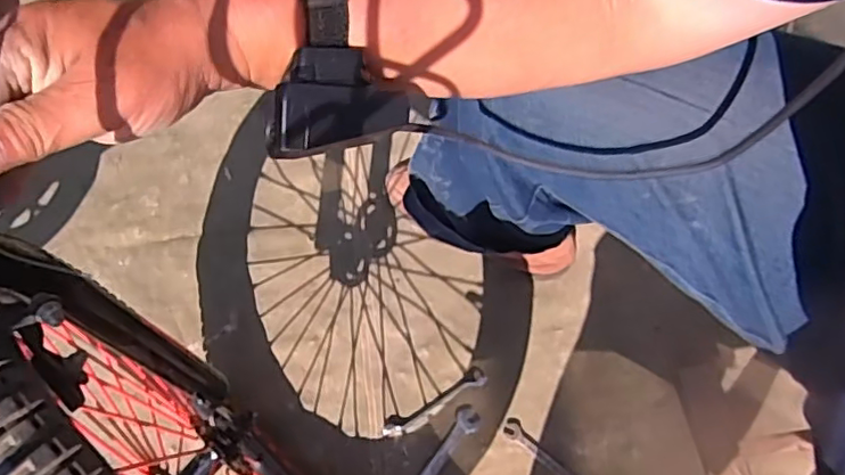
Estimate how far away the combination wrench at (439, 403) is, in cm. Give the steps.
Edge pixels: (381, 437), (486, 374)
Real size across the line of sight ~ 14.5 cm
Apparent size = sqrt((486 - 381)**2 + (437 - 374)**2) = 122 px
Focal length ~ 650 px
Depth = focal length * real size / apparent size = 650 * 14.5 / 122 = 77.3 cm
